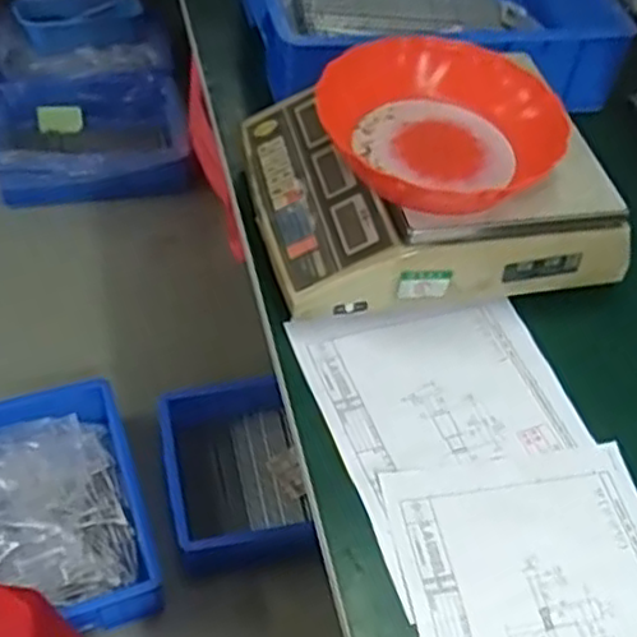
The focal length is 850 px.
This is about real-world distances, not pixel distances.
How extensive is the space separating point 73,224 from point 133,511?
60.5 centimetres

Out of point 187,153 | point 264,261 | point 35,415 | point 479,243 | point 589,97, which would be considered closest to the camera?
point 479,243

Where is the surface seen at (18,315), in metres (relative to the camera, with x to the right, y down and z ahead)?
(-0.533, -0.002, 1.566)

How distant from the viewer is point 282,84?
0.89 meters

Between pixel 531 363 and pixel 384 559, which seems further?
pixel 531 363

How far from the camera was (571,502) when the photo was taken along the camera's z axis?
2.119 ft

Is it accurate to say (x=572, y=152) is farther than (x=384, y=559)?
Yes

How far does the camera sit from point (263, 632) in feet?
3.92

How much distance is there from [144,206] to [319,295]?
3.533 ft

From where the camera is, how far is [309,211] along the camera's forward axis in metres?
0.77

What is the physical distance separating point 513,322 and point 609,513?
0.20 metres

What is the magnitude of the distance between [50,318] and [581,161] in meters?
1.10

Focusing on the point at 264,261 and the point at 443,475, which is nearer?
the point at 443,475

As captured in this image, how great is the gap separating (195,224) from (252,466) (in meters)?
0.49

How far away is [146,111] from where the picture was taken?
1893mm

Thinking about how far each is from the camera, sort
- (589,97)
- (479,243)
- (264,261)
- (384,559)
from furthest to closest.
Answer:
(589,97), (264,261), (479,243), (384,559)

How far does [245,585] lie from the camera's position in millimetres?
1256

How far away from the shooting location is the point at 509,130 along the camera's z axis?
752mm

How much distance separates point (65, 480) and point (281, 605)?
1.323 feet

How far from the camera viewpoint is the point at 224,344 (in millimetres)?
1553

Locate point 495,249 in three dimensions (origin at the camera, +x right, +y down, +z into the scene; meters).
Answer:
(0.151, -0.059, 0.714)

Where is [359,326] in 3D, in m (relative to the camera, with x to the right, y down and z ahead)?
(0.037, 0.007, 0.756)

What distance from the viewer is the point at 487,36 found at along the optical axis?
0.90m
